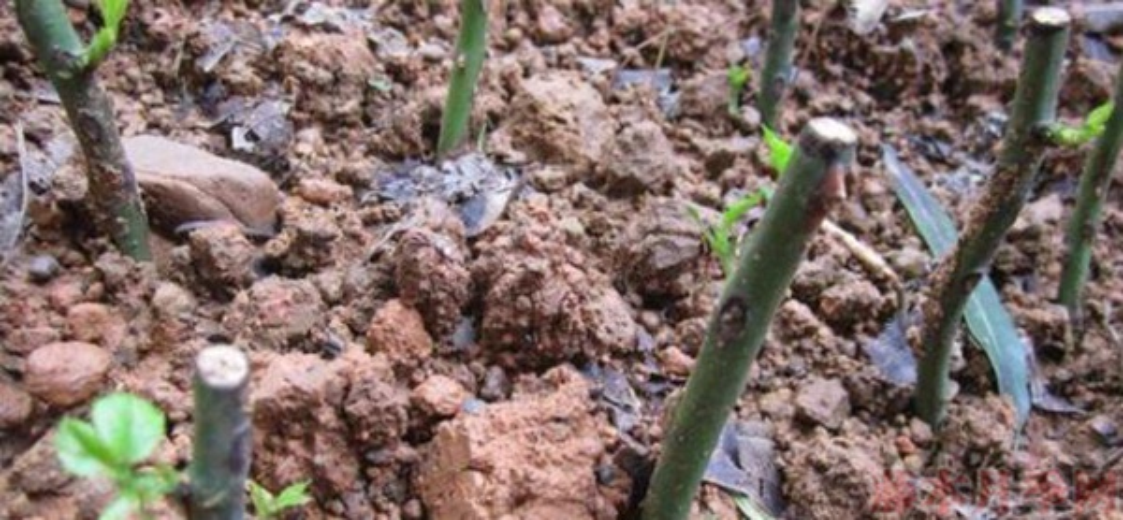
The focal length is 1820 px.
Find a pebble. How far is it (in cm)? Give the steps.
Location: (66, 373)
Opposite edges: (25, 380), (109, 363)
Size in pixels = sqrt((109 - 25)**2 + (380 - 363)**2) = 86 px
Physical size ~ 2.1 cm
Distance = focal length * physical size / size in pixels = 1820 * 2.1 / 86 = 44.4 cm
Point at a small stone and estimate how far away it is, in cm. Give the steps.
Location: (201, 186)
Opposite edges: (130, 161), (276, 210)
Size in pixels = sqrt((276 - 130)**2 + (210 - 161)**2) = 154 px
Physical size ~ 4.2 cm
Distance = focal length * physical size / size in pixels = 1820 * 4.2 / 154 = 49.6 cm
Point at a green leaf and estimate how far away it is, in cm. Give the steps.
Location: (983, 296)
Opposite edges: (889, 146), (1032, 404)
Size in pixels = sqrt((1032 - 889)**2 + (404 - 146)**2) = 295 px
Physical size ~ 8.5 cm
Distance = focal length * physical size / size in pixels = 1820 * 8.5 / 295 = 52.4 cm
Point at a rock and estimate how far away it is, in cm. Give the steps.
Location: (547, 300)
Opposite edges: (480, 247), (622, 352)
Size in pixels = sqrt((622 - 480)**2 + (352 - 247)**2) = 177 px
Physical size ~ 4.6 cm
Distance = focal length * physical size / size in pixels = 1820 * 4.6 / 177 = 47.3 cm
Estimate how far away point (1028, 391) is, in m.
0.520
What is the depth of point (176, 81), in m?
0.537
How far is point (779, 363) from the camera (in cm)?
50.5
